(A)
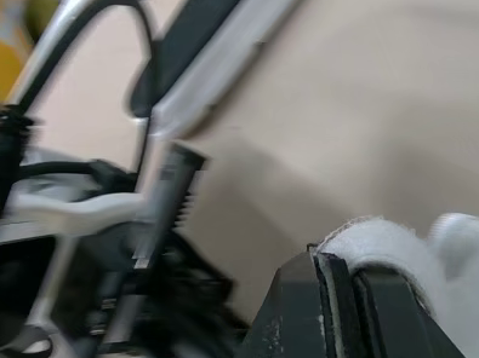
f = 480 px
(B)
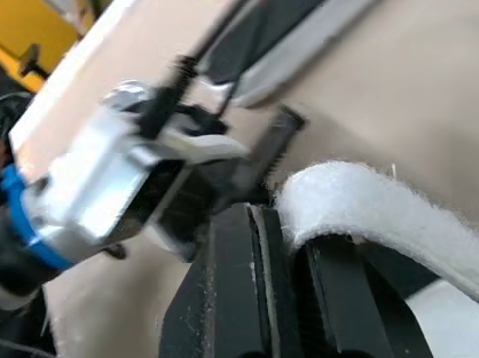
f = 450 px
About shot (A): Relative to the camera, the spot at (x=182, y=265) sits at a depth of 0.19 metres.
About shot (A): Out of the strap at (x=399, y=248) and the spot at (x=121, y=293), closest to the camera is the strap at (x=399, y=248).
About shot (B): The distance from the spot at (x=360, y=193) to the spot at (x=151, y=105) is 0.13 metres.
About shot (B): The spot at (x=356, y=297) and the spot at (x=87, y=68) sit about 0.69 metres from each other.
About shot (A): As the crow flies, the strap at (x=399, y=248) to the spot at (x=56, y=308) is 0.14 metres.
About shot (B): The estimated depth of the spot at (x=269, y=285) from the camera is 0.06 metres.
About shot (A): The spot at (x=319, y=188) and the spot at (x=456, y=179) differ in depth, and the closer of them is the spot at (x=456, y=179).
